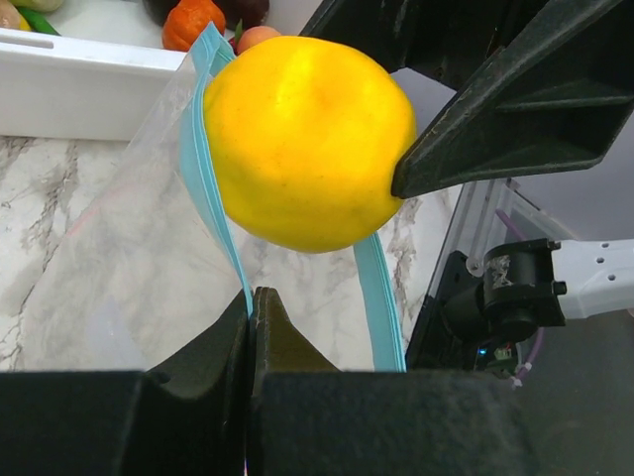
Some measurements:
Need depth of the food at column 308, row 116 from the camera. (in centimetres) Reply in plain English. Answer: Relative to the camera, the food at column 308, row 116 sits at a depth of 13.1 cm.
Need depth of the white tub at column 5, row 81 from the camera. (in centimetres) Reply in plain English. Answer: Relative to the camera, the white tub at column 5, row 81 sits at a depth of 32.9 cm.
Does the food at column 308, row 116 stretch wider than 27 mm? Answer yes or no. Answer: Yes.
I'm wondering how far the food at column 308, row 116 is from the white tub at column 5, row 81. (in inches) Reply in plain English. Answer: In the real scene, the white tub at column 5, row 81 and the food at column 308, row 116 are separated by 12.1 in, point to point.
